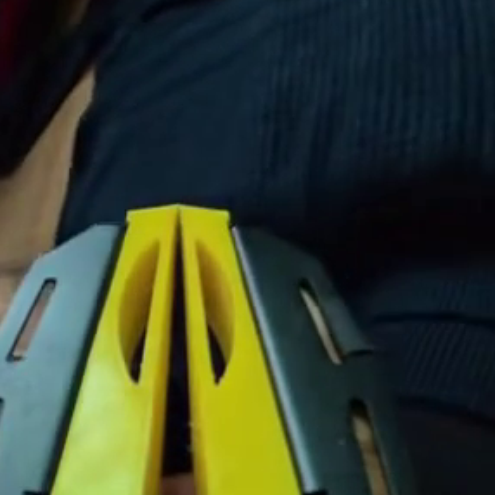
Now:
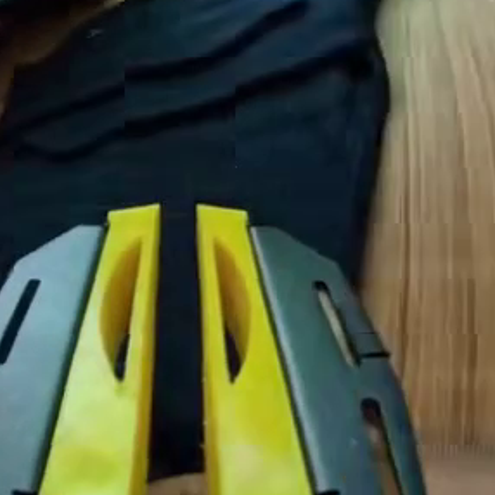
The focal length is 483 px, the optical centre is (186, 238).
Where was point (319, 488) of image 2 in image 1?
on the gripper
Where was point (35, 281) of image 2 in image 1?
moved
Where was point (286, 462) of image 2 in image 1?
moved
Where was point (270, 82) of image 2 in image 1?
out of view
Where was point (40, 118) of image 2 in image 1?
out of view
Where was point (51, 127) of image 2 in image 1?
out of view
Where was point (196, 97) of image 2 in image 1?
out of view
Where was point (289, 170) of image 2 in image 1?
out of view
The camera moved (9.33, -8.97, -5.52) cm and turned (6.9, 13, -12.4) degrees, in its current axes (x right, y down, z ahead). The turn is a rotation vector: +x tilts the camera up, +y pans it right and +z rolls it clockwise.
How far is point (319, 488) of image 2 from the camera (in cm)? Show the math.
In image 1: it moves with the camera, so can't triangulate
Depth by eye ≈ 6.2 cm
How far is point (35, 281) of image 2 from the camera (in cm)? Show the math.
In image 1: it moved, so can't triangulate
Depth by eye ≈ 9.5 cm
